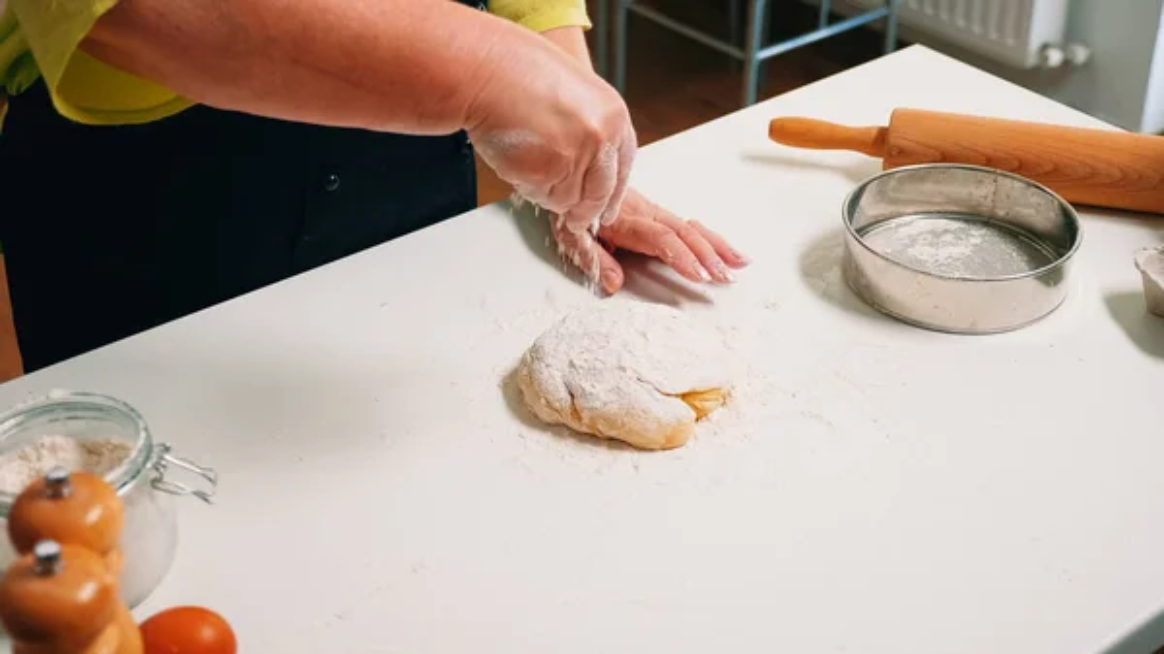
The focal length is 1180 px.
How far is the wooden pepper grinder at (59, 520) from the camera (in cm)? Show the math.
Edges: (7, 523), (123, 523)
True span ≈ 4.4 cm
Apparent span = 123 - 7 = 116 px
Depth = focal length × true span / apparent span = 1180 × 4.4 / 116 = 44.8 cm
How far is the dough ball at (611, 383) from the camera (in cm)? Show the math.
Edges: (515, 373), (735, 373)
True span ≈ 15.4 cm
Apparent span = 735 - 515 = 220 px
Depth = focal length × true span / apparent span = 1180 × 15.4 / 220 = 82.6 cm
